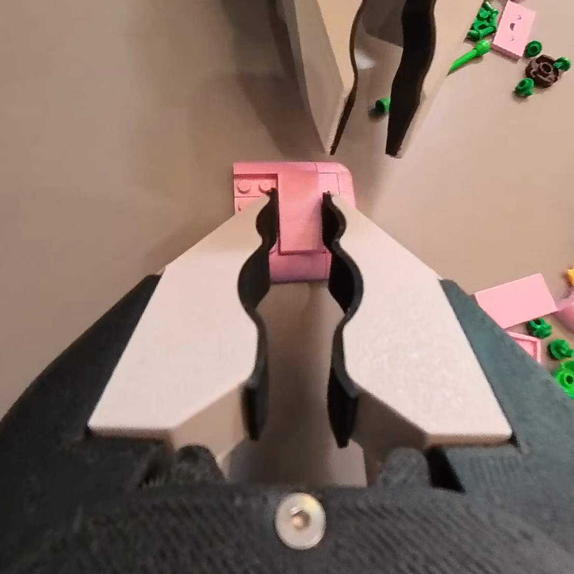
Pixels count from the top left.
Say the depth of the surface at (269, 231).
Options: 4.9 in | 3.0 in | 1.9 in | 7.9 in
4.9 in

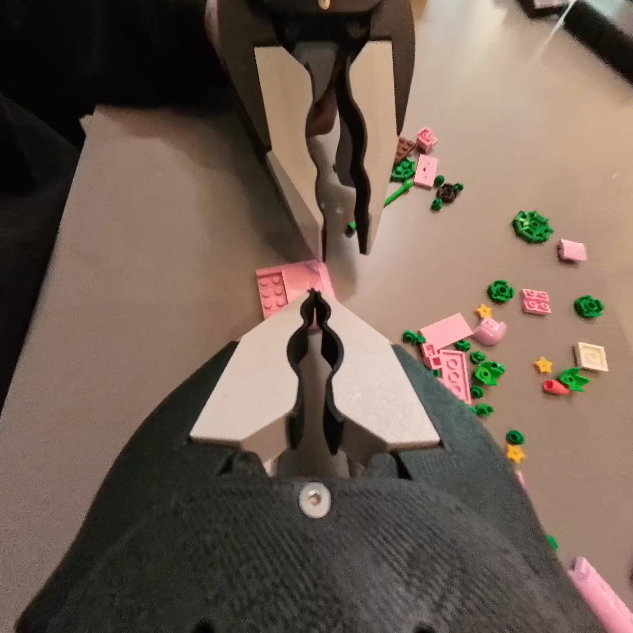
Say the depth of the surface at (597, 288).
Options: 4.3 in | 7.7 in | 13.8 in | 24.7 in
7.7 in

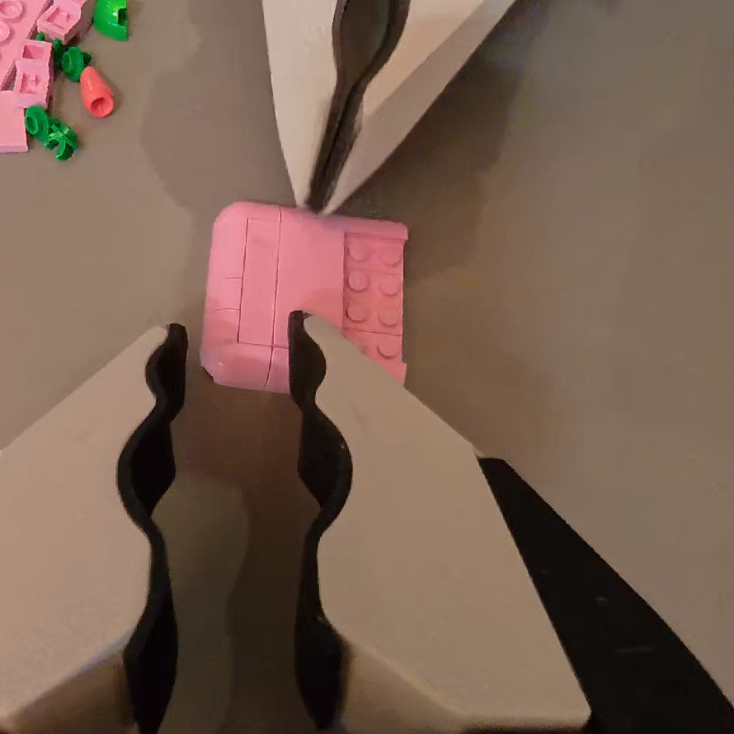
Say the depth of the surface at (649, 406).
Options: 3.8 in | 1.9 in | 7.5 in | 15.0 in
7.5 in

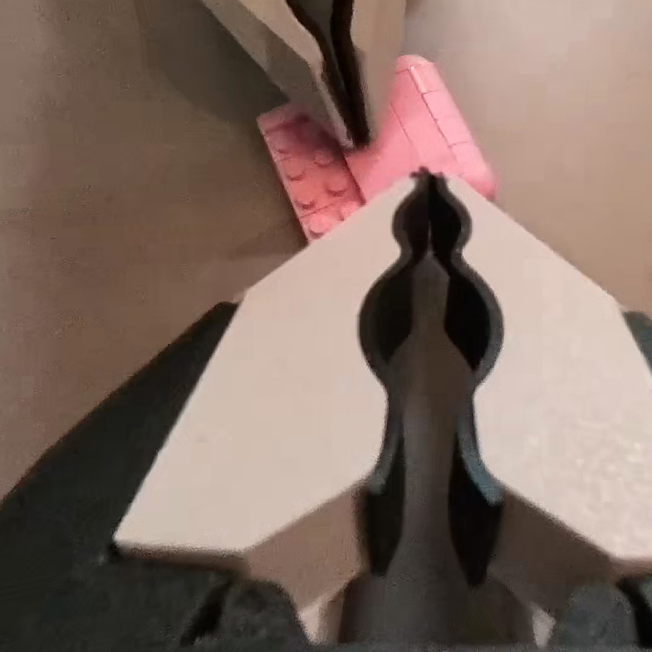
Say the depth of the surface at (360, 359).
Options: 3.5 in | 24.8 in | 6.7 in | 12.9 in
3.5 in

